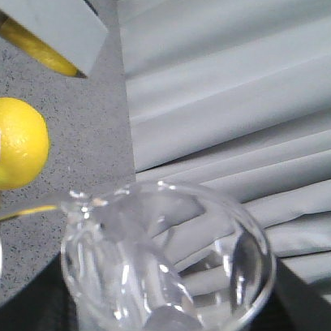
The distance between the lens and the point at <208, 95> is 68.3cm.
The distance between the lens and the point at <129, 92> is 74.7cm.
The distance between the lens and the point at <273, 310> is 8.6cm.
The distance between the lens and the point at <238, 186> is 59.7cm.
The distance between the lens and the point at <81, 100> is 57.4cm.
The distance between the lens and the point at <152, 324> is 11.9cm.
